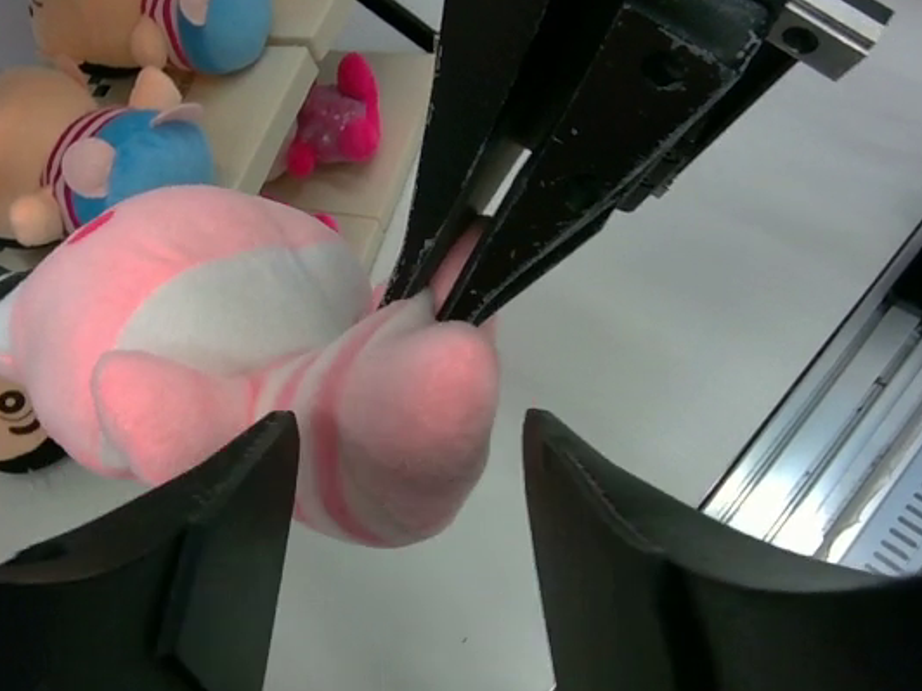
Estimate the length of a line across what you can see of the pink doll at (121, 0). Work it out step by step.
Real size ≈ 15.6 cm
Edges: (32, 0), (271, 0)
Apparent size = 271 − 32 = 239 px
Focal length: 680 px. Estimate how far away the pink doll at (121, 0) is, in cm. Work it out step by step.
Distance from the camera = focal length × real size ÷ apparent size = 680 × 15.6 ÷ 239 = 44.4 cm
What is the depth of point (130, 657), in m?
0.063
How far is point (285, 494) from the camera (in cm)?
13.4
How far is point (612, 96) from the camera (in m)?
0.122
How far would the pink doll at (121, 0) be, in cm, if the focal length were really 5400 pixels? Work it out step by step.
Distance from the camera = focal length × real size ÷ apparent size = 5400 × 15.6 ÷ 239 = 352.5 cm
